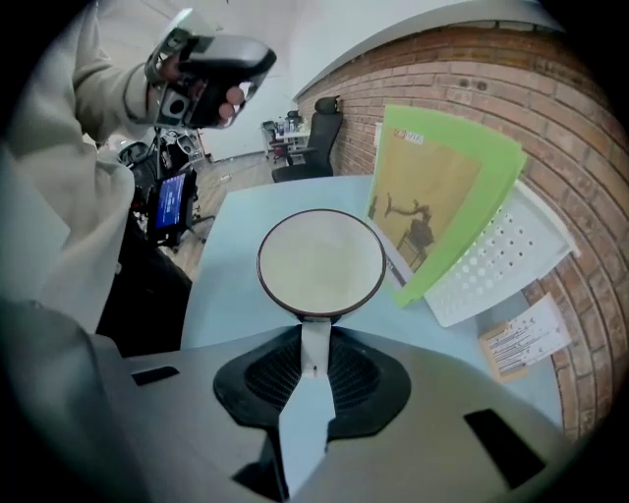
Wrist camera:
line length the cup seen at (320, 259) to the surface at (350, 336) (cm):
5
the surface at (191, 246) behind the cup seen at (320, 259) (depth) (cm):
130
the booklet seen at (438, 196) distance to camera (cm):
11
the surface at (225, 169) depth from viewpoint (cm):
302
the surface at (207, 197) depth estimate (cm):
212
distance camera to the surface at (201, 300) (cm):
24
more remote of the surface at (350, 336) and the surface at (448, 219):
surface at (448, 219)
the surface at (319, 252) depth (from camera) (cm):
10
